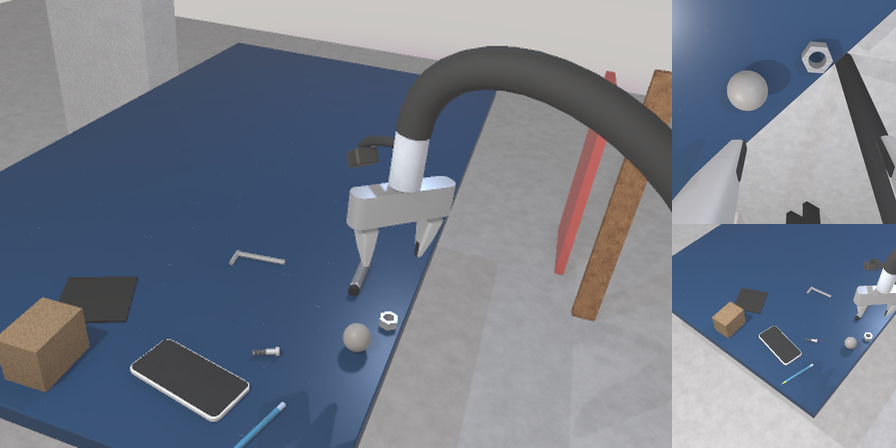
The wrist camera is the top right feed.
At what distance from the camera does the nut at (818, 65) appear? Answer in cm. Just the number. -> 23.2
If you measured straight from the point at (755, 18) to the nut at (818, 65) with a ruler, what would you get? Answer in cm. Just the number. -> 7.2
So how far away from us is the ball at (747, 90) in this picture? Answer in cm. Just the number. -> 21.8
Depth to the point at (830, 216), please. Answer in cm. Just the number. -> 200.9
Please tell me the depth of the point at (879, 37) as seen from the camera. Answer in cm. Just the number. -> 111.2
